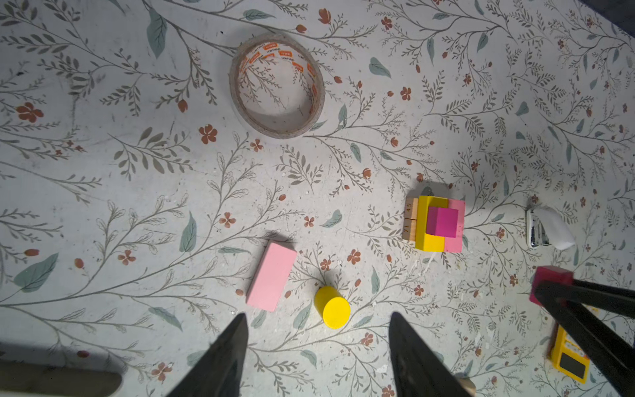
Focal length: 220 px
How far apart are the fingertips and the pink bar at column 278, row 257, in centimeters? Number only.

13.4

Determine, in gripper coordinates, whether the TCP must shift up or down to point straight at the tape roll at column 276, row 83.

up

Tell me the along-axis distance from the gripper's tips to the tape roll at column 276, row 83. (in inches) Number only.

7.8

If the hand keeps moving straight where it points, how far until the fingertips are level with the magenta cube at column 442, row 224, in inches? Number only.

5.7

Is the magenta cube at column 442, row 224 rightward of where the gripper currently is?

Yes

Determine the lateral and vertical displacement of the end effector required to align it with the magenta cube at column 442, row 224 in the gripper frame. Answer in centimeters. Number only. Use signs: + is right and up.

13.9, -4.6

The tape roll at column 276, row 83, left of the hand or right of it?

left

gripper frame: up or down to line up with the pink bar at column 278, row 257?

down

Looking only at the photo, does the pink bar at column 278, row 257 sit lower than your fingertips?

No

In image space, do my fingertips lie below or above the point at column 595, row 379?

Above

